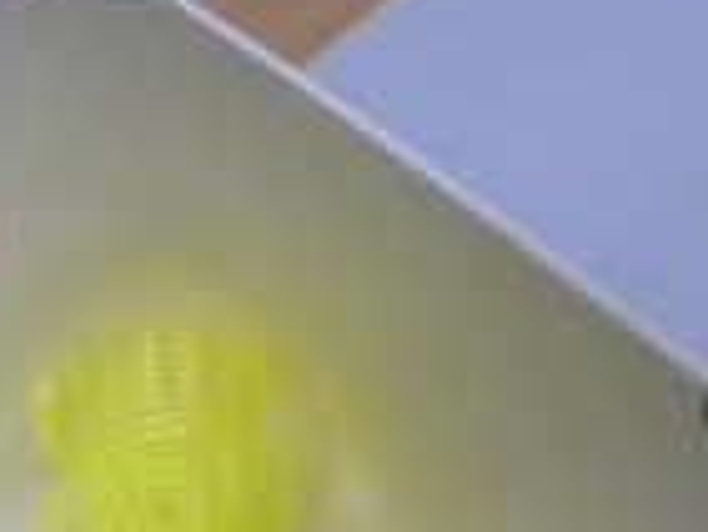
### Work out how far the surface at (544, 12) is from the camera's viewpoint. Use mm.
approx. 390 mm

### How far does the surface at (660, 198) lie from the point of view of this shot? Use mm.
approx. 335 mm

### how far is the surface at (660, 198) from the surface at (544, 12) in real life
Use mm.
approx. 90 mm

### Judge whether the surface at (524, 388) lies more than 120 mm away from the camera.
yes

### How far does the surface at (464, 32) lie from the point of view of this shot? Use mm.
approx. 390 mm

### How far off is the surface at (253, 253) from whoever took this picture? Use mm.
approx. 243 mm

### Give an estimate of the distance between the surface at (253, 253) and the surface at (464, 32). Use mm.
approx. 177 mm

